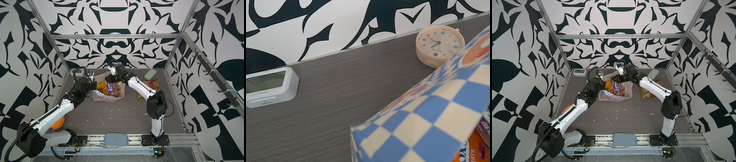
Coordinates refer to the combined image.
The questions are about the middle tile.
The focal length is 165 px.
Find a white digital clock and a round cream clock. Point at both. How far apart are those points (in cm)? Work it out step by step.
White digital clock: pixel (269, 86), depth: about 41.4 cm
Round cream clock: pixel (440, 45), depth: about 44.4 cm
Gap in the image plane: about 45.3 cm
Depth gap = 44.4 - 41.4 = 3.0 cm
Distance = sqrt(gap in the image plane^2 + depth gap^2) = sqrt(45.3^2 + 3.0^2) = 45.4 cm
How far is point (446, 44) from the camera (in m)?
0.44
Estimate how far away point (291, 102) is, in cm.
43.0
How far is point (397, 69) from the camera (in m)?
0.45
